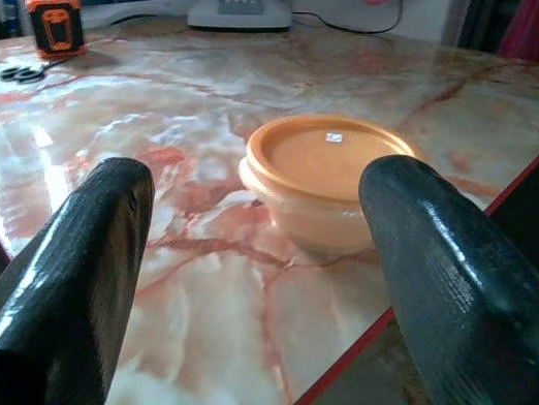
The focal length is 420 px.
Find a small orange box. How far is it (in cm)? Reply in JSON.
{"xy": [57, 23], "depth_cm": 66.8}
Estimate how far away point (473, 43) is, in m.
0.818
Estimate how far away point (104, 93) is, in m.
0.545
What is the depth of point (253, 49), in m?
0.764
